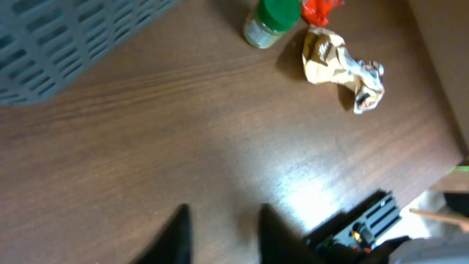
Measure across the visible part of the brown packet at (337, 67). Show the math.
Real size ~ 18.4 cm
Endpoints: (304, 45), (381, 97)
Size in pixels = sqrt((381 - 304)**2 + (97 - 45)**2) = 93 px
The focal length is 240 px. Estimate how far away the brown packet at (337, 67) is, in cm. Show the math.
Distance from the camera = focal length * real size / size in pixels = 240 * 18.4 / 93 = 47.5 cm
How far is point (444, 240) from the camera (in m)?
0.233
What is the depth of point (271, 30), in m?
0.374
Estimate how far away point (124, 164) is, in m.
0.325
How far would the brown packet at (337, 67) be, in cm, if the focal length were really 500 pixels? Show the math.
Distance from the camera = focal length * real size / size in pixels = 500 * 18.4 / 93 = 98.9 cm
